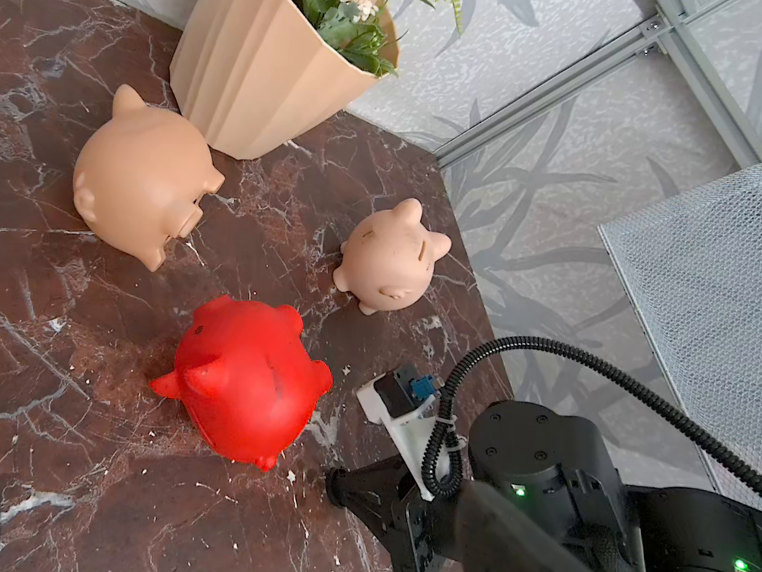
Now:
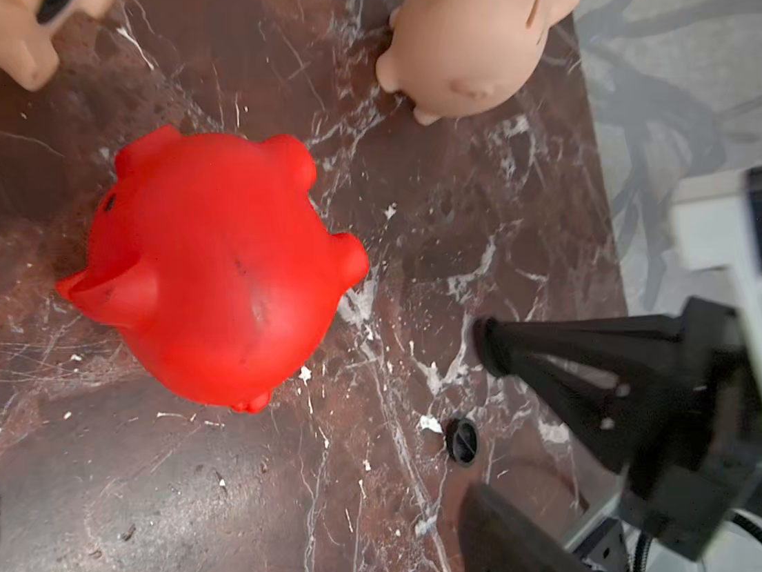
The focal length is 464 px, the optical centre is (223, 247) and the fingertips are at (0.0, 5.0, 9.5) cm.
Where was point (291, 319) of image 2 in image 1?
[294, 401]
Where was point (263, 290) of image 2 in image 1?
[281, 380]
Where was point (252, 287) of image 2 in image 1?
[275, 377]
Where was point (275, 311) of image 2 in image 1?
[286, 394]
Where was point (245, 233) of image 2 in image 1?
[272, 350]
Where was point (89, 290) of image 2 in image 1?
[190, 370]
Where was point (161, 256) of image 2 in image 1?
[228, 356]
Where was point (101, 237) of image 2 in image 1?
[191, 347]
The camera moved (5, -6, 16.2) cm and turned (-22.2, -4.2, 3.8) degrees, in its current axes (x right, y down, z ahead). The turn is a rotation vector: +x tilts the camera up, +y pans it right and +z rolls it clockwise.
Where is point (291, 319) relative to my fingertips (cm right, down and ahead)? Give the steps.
Same point in image 1: (294, 401)
Lens distortion: small, but non-square pixels can throw off triangulation
Depth ≈ 17.5 cm
Right of the camera = (x - centre x) * depth / focal length = (291 - 223) * 17.5 / 464 = 2.6 cm
Down from the camera = (y - centre y) * depth / focal length = (319 - 247) * 17.5 / 464 = 2.7 cm
From the fingertips = (right, down, depth) - fingertips = (2.6, 2.7, 17.5) - (0.0, 5.0, 9.5) = (2.6, -2.3, 8.0) cm
Between the fingers? no
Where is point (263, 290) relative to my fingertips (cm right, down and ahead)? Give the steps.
Same point in image 1: (281, 380)
Lens distortion: small, but non-square pixels can throw off triangulation
Depth ≈ 16.8 cm
Right of the camera ≈ 1.4 cm
Down from the camera ≈ 1.4 cm
From the fingertips = (right, down, depth) - fingertips = (1.4, 1.4, 16.8) - (0.0, 5.0, 9.5) = (1.4, -3.6, 7.3) cm
Between the fingers? no
